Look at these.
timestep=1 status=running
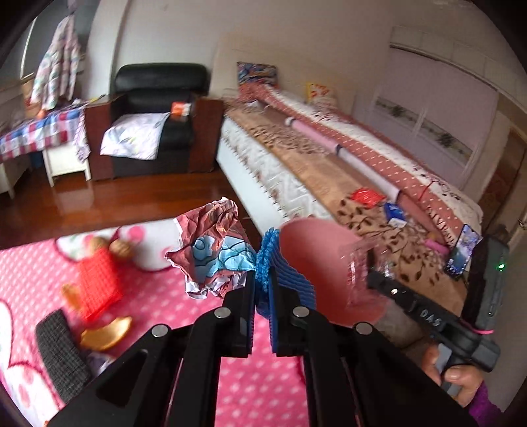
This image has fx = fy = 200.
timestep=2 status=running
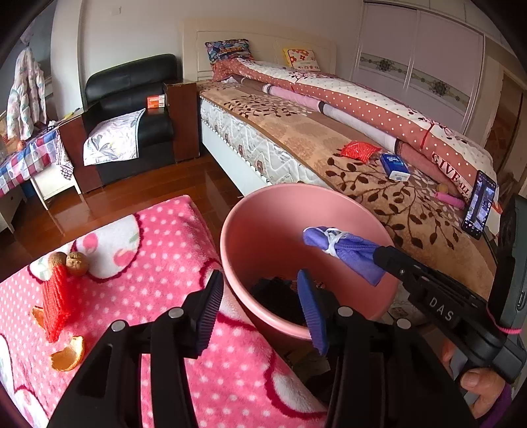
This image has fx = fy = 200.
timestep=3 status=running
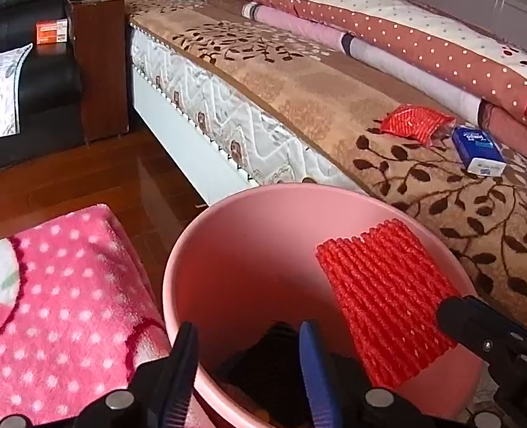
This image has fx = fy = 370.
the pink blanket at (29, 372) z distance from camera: 18.1cm
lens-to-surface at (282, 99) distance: 55.8cm
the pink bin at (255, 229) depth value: 30.4cm
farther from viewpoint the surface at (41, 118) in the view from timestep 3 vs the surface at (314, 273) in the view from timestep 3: the surface at (41, 118) in the view from timestep 3
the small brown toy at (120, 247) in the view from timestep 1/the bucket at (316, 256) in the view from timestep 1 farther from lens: the bucket
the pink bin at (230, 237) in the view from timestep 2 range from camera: 22.9cm
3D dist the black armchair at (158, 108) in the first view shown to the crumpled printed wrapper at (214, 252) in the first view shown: 159.0cm
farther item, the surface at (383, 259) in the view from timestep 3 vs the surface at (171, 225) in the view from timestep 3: the surface at (171, 225) in the view from timestep 3
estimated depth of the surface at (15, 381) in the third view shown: 17.5cm
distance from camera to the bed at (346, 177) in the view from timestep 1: 63.3cm
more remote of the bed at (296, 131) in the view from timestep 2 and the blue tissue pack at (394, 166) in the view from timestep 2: the bed
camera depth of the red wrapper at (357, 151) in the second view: 41.5cm
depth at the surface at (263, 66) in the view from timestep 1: 141.7cm
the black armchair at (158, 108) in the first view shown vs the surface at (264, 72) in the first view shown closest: the black armchair at (158, 108) in the first view shown
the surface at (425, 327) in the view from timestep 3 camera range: 16.8cm
